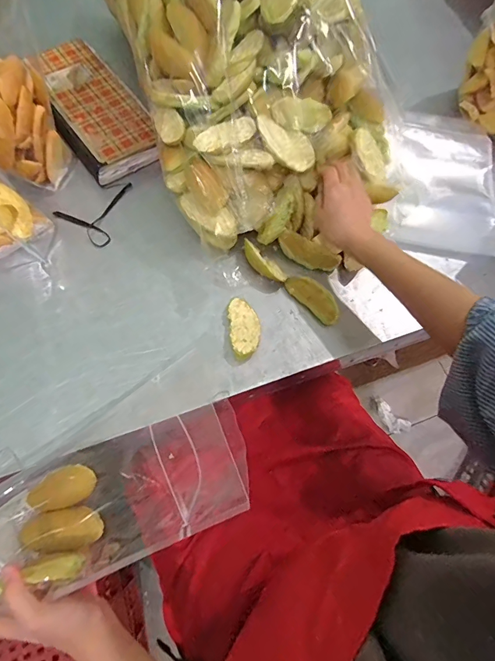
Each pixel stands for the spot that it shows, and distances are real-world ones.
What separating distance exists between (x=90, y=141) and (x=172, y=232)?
204 mm

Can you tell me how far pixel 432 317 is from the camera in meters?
0.44

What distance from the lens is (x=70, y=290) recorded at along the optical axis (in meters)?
0.55

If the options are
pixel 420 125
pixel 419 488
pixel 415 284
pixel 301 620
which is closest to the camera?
pixel 301 620

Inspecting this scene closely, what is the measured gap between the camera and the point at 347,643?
0.21m

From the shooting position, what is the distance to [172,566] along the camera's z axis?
49.5 cm

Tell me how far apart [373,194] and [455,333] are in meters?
0.24

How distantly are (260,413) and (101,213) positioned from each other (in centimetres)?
40.1

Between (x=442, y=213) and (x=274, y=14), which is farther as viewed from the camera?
(x=442, y=213)

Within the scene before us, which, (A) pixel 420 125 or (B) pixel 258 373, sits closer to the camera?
(B) pixel 258 373

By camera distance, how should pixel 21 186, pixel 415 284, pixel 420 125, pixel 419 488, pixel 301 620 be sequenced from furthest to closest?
pixel 420 125, pixel 21 186, pixel 415 284, pixel 419 488, pixel 301 620

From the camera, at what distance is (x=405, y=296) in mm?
462

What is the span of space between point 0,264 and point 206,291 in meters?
0.30

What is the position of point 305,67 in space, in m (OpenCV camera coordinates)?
(0.077, -0.350, 0.512)

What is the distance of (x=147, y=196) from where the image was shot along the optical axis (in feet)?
1.97

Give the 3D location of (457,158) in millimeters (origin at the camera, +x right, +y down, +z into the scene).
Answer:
(362, -297, 666)

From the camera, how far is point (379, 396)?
3.800 feet

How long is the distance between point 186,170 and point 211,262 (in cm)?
12.8

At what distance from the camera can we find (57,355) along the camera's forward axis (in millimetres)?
511

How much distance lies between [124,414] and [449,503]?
364 mm

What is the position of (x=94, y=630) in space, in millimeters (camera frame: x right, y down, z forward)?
(-134, 264, 341)

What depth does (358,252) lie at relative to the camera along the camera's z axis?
0.48 m
